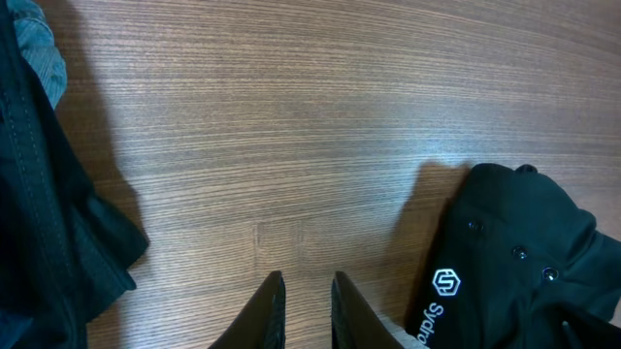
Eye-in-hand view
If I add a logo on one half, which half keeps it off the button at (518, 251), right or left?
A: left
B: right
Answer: A
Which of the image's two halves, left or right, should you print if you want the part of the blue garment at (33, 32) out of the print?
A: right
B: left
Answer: A
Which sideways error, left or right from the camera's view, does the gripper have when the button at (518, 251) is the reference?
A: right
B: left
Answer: B
